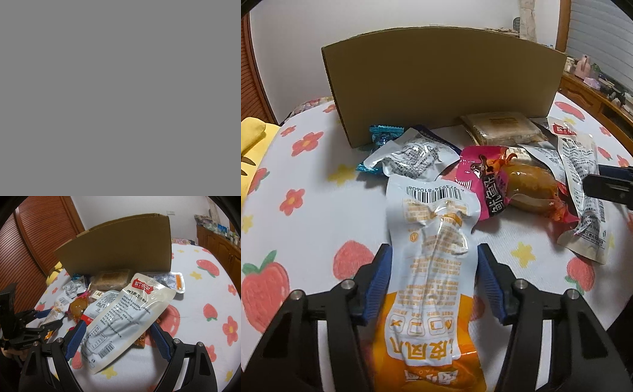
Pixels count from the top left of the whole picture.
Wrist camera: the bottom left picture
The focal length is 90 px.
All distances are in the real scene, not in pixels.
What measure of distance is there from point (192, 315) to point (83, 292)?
0.234 m

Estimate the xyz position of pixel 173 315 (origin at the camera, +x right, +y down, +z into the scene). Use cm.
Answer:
(8.4, 3.0, 12.2)

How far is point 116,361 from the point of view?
103 millimetres

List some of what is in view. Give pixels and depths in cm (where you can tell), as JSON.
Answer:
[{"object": "red label", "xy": [142, 286], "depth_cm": 13.3}, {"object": "wooden sideboard", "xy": [222, 241]}]

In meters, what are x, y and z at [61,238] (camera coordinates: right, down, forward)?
(-0.646, -0.655, 0.757)

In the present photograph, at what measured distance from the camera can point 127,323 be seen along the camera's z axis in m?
0.106

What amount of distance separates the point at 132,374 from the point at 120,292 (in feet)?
0.394

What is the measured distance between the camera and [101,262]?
0.209 m

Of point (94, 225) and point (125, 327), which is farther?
point (94, 225)

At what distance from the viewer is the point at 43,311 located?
17.9cm

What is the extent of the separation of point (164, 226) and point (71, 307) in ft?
0.715

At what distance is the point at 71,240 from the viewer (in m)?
0.168

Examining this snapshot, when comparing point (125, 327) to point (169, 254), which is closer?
point (125, 327)

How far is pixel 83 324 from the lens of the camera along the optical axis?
0.351ft

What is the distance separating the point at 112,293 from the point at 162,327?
4.09 inches

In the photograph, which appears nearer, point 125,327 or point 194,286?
point 125,327

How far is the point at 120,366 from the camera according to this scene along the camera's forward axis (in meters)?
0.098

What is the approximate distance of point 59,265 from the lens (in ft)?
1.954
